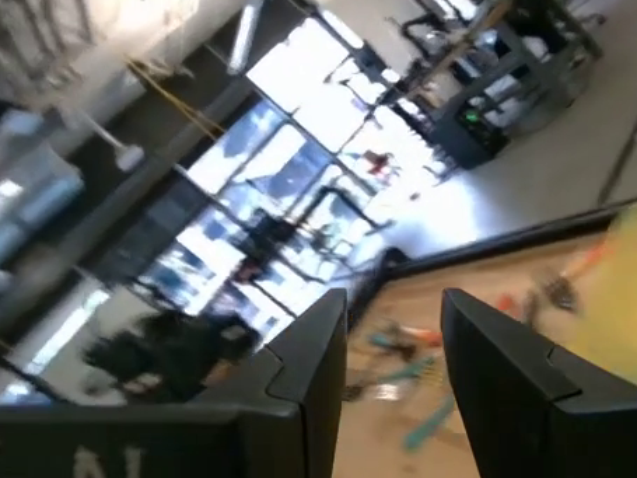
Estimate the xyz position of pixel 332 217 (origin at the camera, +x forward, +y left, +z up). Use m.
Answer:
(4.495, -0.147, 0.206)

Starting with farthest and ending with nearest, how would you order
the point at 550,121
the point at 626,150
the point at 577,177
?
the point at 550,121, the point at 577,177, the point at 626,150

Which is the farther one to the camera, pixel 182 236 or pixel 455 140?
pixel 182 236

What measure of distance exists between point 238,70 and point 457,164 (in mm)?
2269

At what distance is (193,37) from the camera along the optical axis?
4311mm

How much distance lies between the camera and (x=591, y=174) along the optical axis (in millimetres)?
2176

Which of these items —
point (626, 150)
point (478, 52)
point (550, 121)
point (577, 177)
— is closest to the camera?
point (626, 150)

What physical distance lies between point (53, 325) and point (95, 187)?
130.3 cm

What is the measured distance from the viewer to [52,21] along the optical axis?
122.77 inches

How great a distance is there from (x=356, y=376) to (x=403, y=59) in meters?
4.11

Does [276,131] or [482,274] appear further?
[276,131]

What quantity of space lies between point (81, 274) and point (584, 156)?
417.8 cm

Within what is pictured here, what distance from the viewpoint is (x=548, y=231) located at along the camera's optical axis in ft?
1.57

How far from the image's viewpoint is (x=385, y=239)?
14.856ft

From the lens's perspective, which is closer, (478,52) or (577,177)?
(577,177)

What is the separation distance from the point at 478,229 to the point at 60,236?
3662mm

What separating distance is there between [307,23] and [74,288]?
3288 millimetres

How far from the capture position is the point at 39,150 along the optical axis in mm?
3873

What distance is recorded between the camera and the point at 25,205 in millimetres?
4274

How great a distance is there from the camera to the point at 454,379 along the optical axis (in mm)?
96

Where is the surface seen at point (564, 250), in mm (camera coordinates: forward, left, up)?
(450, -255, -12)

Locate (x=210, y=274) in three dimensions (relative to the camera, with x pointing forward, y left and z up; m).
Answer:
(4.422, 1.002, -0.329)

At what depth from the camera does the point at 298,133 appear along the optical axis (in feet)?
14.65
